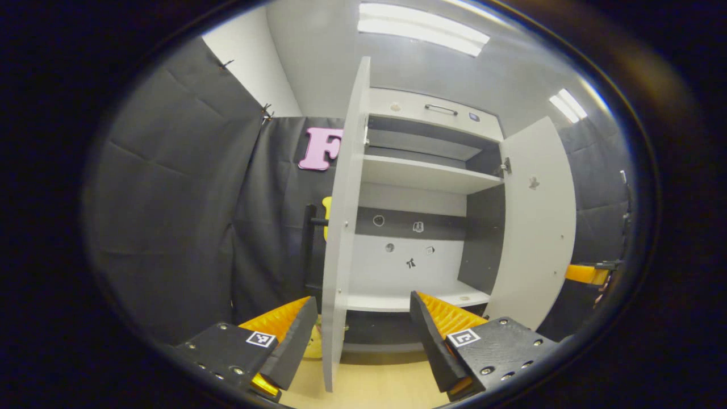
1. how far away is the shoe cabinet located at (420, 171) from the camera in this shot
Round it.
About 0.23 meters.
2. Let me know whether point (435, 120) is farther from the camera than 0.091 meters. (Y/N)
Y
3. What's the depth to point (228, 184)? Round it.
0.33 meters, roughly.
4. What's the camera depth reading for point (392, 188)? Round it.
Roughly 0.33 meters.
